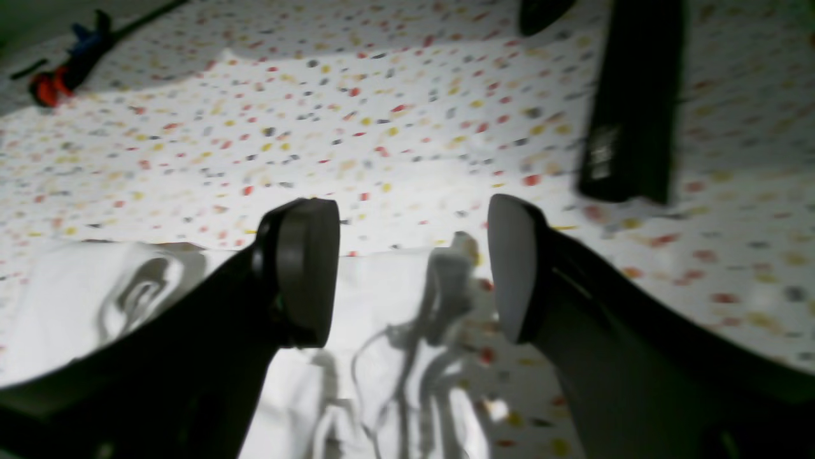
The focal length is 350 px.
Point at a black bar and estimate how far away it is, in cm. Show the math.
Pixel: (630, 102)
Endpoints: (595, 95), (676, 104)
Size in pixels = √((676 - 595)² + (104 - 95)²) = 81 px
Actual size ≈ 7.4 cm
Distance from the camera = focal length · actual size / size in pixels = 350 · 7.4 / 81 = 32.0 cm
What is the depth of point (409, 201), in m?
0.360
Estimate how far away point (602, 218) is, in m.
0.316
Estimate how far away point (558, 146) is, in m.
0.350
